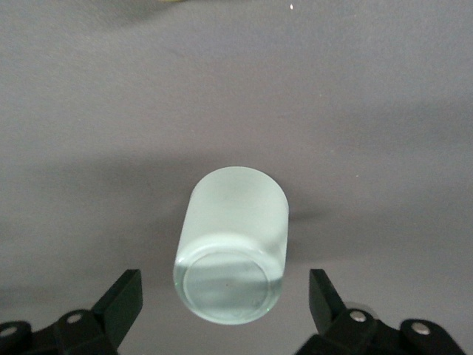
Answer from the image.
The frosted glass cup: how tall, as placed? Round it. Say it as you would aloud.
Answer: Nine centimetres.
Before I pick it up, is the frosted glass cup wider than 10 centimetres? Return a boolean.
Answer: False
